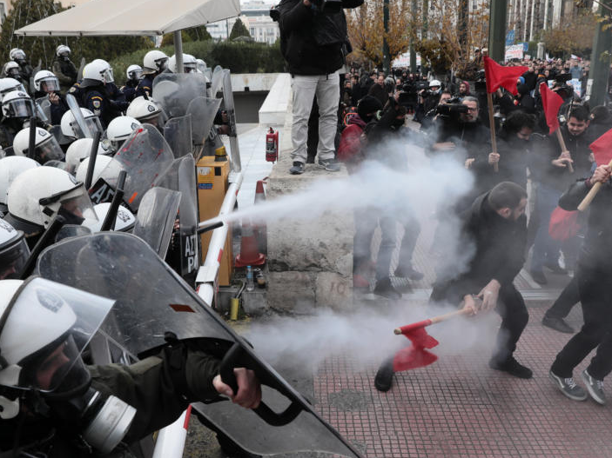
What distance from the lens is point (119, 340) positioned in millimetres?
2242

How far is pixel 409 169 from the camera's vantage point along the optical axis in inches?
287

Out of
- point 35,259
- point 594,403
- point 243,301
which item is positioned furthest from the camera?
point 243,301

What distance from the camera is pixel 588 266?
15.8 ft

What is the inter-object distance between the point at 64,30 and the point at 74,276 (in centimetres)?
697

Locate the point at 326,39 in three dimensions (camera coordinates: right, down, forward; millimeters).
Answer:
(183, -1748, 6259)

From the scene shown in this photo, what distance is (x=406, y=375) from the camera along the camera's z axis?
17.1ft

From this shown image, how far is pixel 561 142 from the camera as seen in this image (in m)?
6.70

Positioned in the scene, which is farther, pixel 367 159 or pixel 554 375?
pixel 367 159

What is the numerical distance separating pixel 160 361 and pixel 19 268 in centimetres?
108

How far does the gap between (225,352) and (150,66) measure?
9968 millimetres

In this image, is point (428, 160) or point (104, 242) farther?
point (428, 160)

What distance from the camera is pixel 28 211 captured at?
3.79 metres

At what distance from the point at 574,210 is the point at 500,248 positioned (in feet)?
3.09

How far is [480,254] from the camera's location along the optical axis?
16.2 feet

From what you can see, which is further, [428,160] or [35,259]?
[428,160]

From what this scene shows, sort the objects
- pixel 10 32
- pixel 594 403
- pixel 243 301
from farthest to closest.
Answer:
pixel 10 32, pixel 243 301, pixel 594 403

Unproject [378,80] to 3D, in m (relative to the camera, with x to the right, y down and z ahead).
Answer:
(1.84, -3.78, 17.21)

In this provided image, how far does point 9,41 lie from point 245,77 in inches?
333

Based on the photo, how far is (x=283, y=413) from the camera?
2.05 m

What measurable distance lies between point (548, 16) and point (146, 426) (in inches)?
2446

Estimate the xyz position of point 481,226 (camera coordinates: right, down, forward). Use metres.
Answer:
(1.31, -0.01, 4.99)

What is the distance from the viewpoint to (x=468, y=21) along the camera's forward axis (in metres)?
17.7
